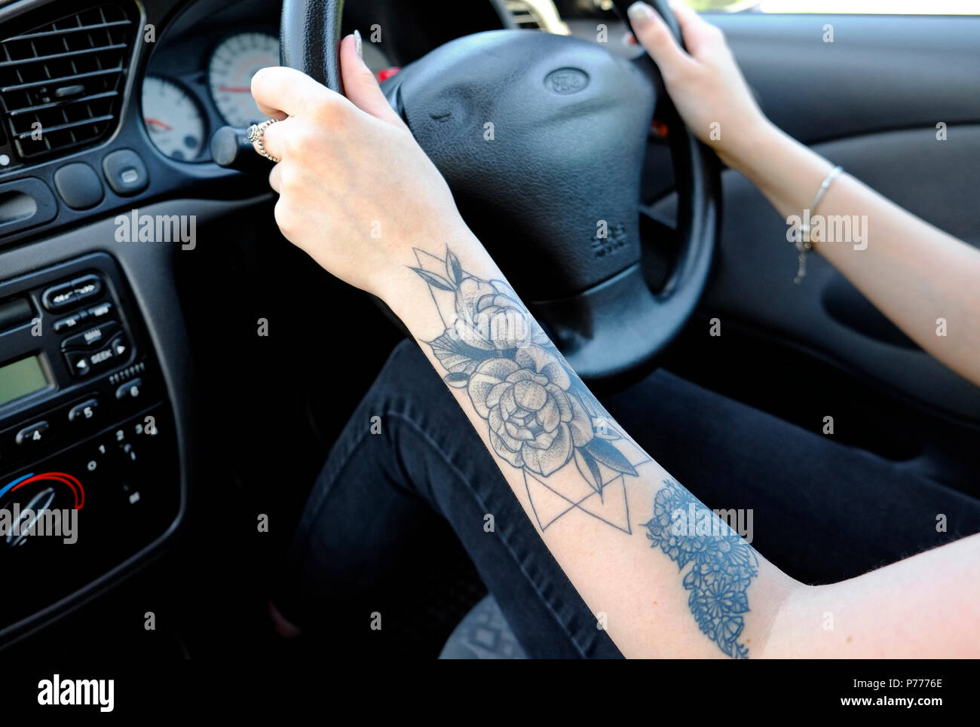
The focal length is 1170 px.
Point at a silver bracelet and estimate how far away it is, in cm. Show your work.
Pixel: (804, 228)
Edges: (793, 281), (835, 166)
Size in pixels = √((835 - 793)² + (281 - 166)²) = 122 px
Real size ≈ 7.5 cm
Distance = focal length · real size / size in pixels = 1170 · 7.5 / 122 = 71.9 cm
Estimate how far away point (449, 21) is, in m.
0.82
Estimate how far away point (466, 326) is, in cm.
49.8
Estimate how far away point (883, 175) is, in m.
0.80
